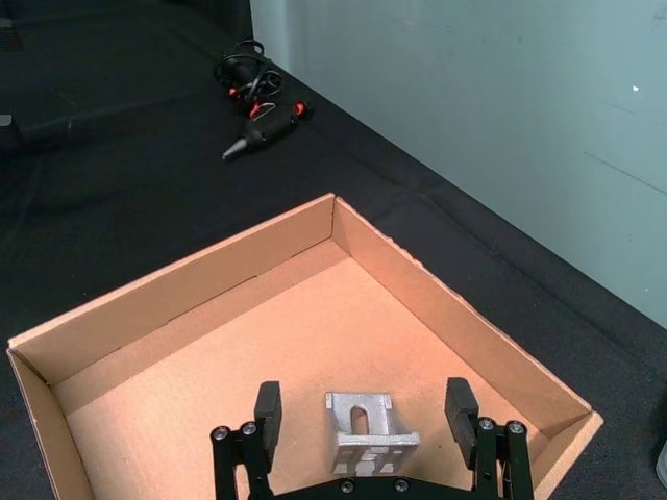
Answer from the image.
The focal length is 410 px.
(1) Which has more distance from the camera: the point at column 219, row 394 or the point at column 588, row 303?
(1) the point at column 588, row 303
(2) the point at column 219, row 394
Solution: (1)
(2) Given the point at column 455, row 66 and the point at column 638, row 424, return the one farther from the camera.
(1) the point at column 638, row 424
(2) the point at column 455, row 66
Solution: (2)
(3) How much distance lies between the point at column 455, row 66 and the point at column 628, row 375, point to point?
(1) 327 mm
(2) 206 mm
(3) 130 mm
(4) 517 mm
Solution: (4)
